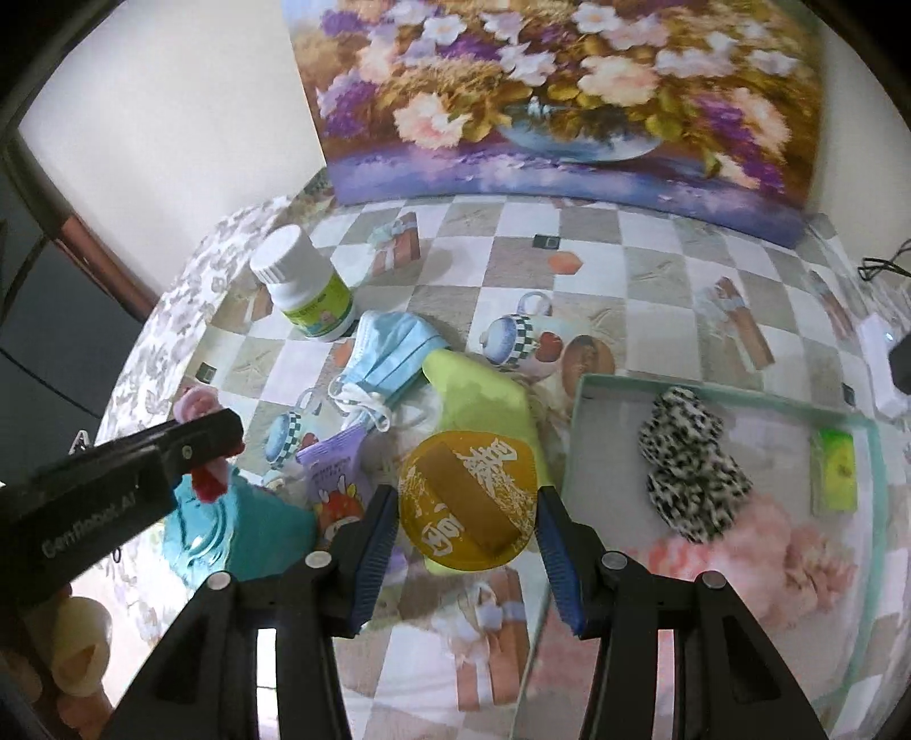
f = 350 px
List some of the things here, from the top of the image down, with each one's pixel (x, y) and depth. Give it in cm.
- white pill bottle: [301, 282], 23.8 cm
- blue face mask: [390, 350], 26.2 cm
- green cloth: [475, 397], 23.6 cm
- purple snack packet: [339, 489], 21.8 cm
- black and white scrunchie: [698, 489], 15.9 cm
- teal plastic bag: [249, 532], 15.6 cm

